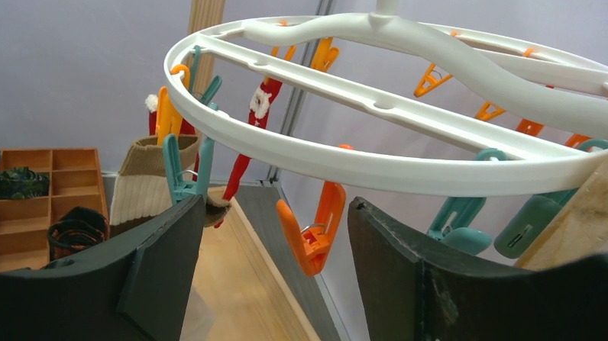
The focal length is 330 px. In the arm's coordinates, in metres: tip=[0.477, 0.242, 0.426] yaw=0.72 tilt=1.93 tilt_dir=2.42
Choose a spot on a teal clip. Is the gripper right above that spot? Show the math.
Teal clip: at (544, 205)
Where the gripper would land: (273, 201)
Gap right in the image ≈ 0.108 m
Gap up in the image ≈ -0.008 m
Image right, in the arm's axes = (cos(yaw), sin(yaw)) = (cos(0.72), sin(0.72)) = (0.752, 0.659)
Image up, in the arm's axes = (-sin(yaw), cos(yaw)) = (-0.659, 0.752)
Move = gap right × image right + gap up × image up = 0.108 × (0.752, 0.659) + (-0.008) × (-0.659, 0.752) = (0.086, 0.065) m
Goal = tip + move = (0.477, 0.242) + (0.086, 0.065) = (0.563, 0.307) m
Length of the move = √(0.086² + 0.065²) = 0.108 m
Lined up (within 0.02 m)? 0.108 ≥ 0.02, so no
